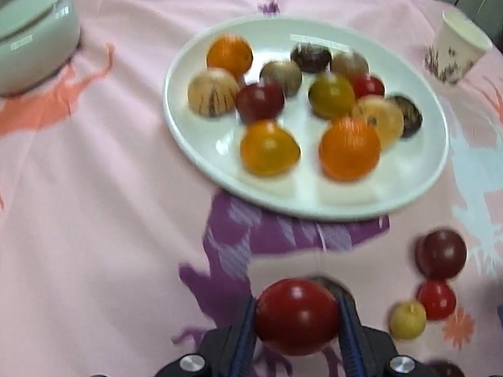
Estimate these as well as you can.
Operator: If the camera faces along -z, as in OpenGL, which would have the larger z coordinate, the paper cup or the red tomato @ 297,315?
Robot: the red tomato
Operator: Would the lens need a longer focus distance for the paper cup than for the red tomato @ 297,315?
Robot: yes
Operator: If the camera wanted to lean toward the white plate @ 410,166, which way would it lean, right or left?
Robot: right
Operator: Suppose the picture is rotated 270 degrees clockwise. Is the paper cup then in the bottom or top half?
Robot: top
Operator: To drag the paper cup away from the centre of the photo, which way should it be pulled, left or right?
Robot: right
